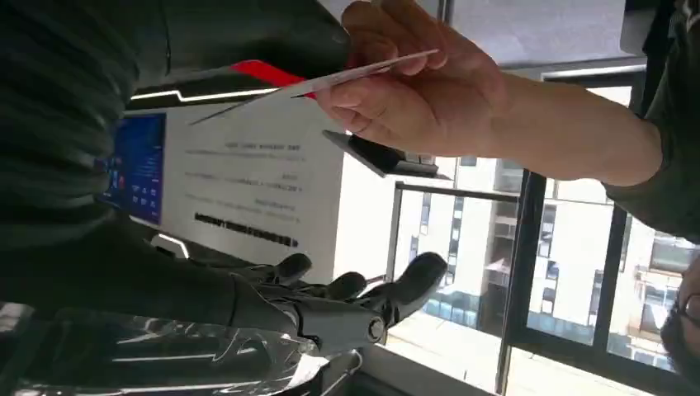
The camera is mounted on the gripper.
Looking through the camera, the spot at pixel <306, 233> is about 330 cm away.
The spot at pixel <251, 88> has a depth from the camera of 375 cm.
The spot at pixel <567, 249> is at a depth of 302 cm.
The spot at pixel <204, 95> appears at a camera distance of 419 cm.
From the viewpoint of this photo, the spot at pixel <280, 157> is 349 cm away.
